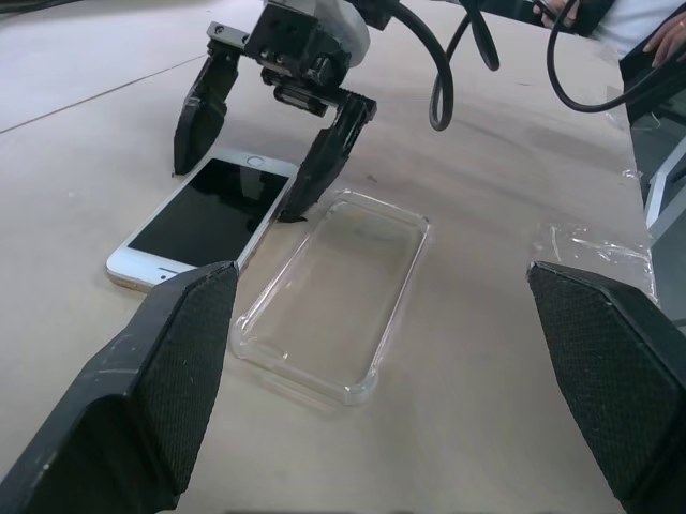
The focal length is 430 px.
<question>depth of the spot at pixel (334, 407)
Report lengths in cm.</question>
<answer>about 14 centimeters</answer>
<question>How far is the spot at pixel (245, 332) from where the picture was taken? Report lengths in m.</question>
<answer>about 0.16 meters</answer>
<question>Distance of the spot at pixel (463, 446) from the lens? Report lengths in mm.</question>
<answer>about 137 millimeters</answer>
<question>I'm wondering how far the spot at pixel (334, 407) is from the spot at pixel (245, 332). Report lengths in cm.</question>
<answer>about 4 centimeters</answer>
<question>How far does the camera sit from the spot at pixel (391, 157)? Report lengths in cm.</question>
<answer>about 28 centimeters</answer>
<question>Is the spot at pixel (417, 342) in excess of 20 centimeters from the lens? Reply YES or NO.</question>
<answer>NO</answer>
